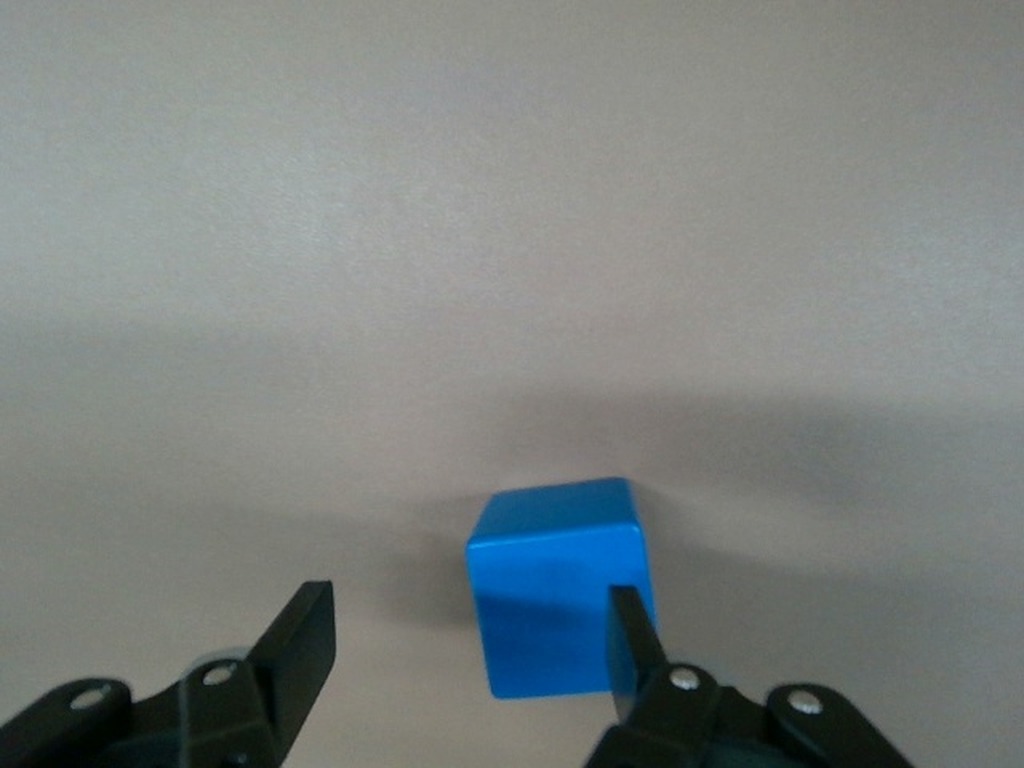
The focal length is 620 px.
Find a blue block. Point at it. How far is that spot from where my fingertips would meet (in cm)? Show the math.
Where the fingertips would meet: at (475, 611), depth ≈ 16.4 cm
Blue block: at (549, 548), depth ≈ 16.6 cm
Ahead = object depth - fingertip depth = 16.6 - 16.4 = 0.2 cm
Right of the fingertips ≈ 2.0 cm
Down from the fingertips ≈ -1.7 cm
Straight-line distance = √(ahead² + right² + down²) = √(0.2² + 2.0² + (-1.7)²) = 2.6 cm
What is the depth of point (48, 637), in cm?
24.4
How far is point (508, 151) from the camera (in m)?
0.207
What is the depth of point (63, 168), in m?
0.223
